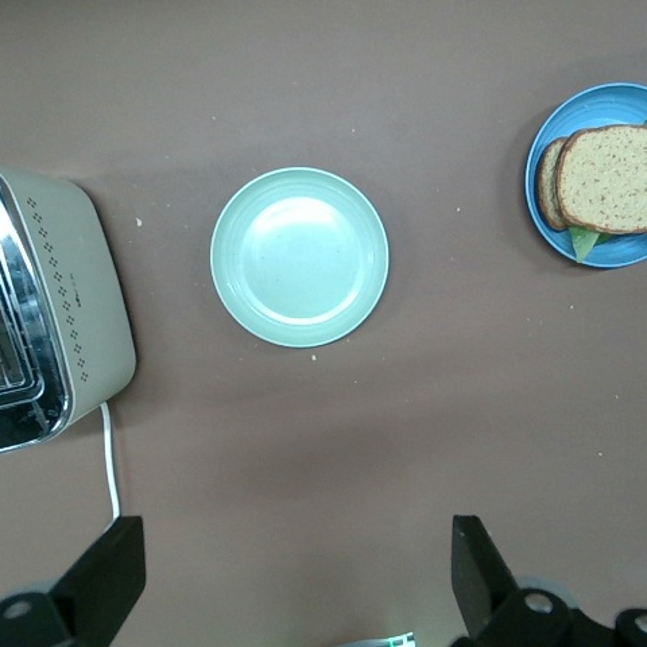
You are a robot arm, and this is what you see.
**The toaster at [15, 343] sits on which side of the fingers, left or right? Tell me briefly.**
For alignment with the toaster at [15, 343], the direction of travel is left.

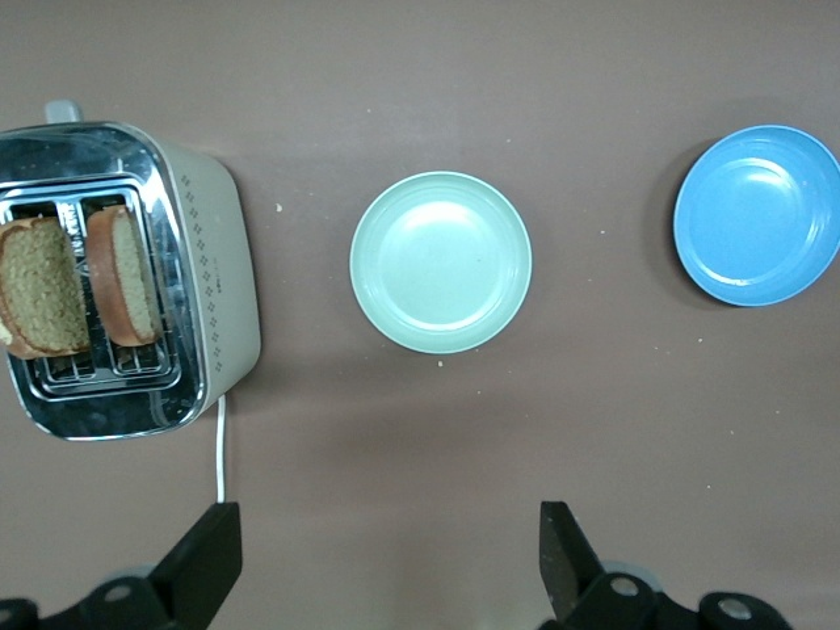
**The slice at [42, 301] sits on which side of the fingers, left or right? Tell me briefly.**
For alignment with the slice at [42, 301], the direction of travel is left.

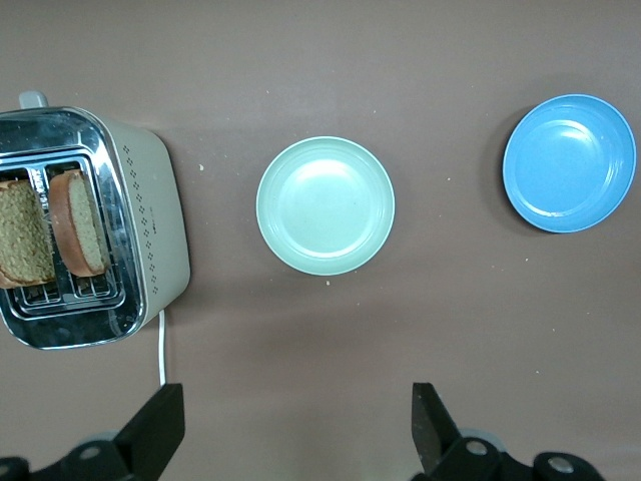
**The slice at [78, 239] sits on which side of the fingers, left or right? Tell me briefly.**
For alignment with the slice at [78, 239], the direction of travel is left.

